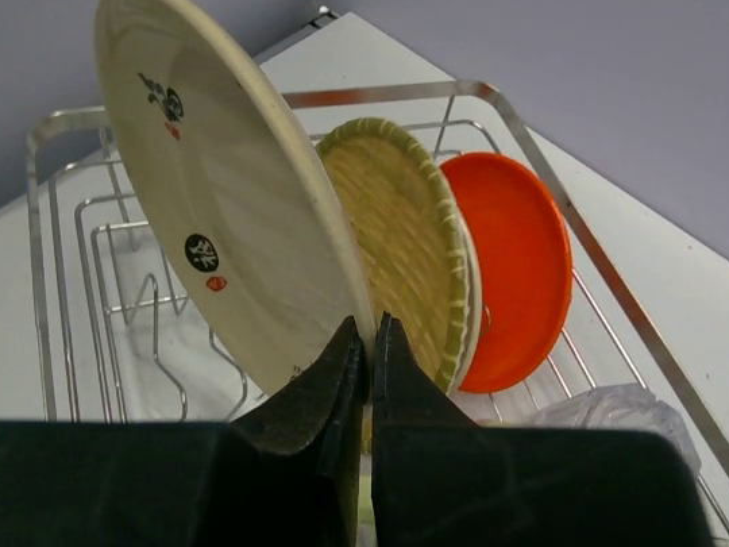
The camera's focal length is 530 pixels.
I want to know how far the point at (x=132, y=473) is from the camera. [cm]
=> 3 cm
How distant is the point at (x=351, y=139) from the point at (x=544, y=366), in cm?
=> 23 cm
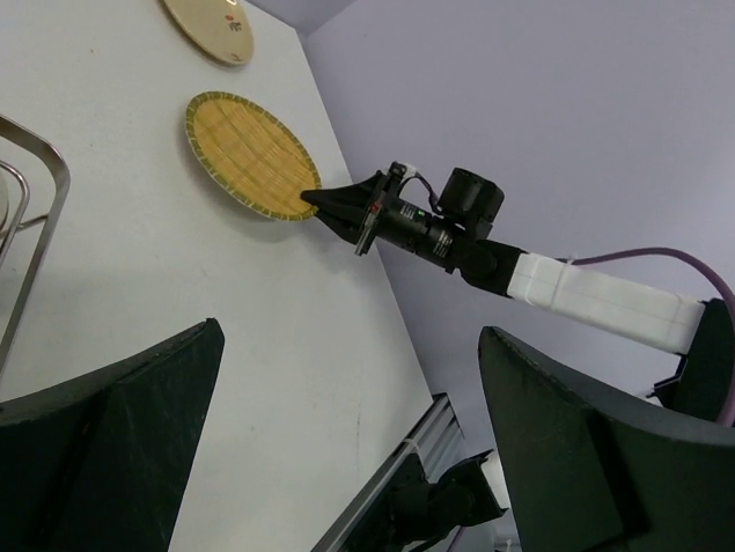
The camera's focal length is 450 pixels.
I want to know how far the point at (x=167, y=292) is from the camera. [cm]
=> 40 cm
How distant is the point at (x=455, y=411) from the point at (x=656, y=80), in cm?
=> 61 cm
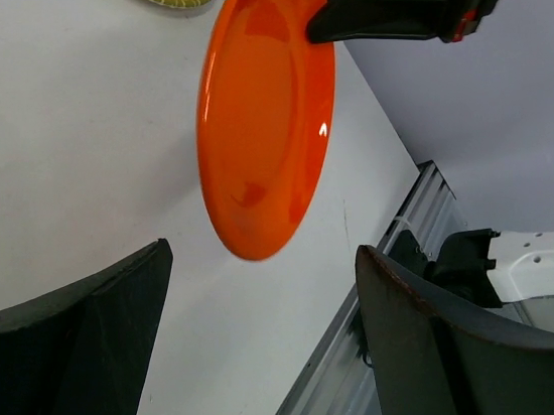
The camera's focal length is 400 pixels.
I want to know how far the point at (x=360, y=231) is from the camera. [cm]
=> 54 cm
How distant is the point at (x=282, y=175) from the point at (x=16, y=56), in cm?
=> 24 cm
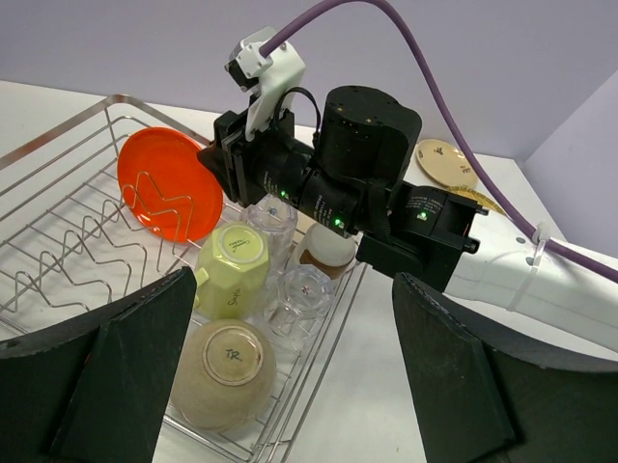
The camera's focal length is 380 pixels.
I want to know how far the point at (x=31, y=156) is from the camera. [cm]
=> 53 cm
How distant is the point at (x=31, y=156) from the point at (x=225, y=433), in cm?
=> 47 cm
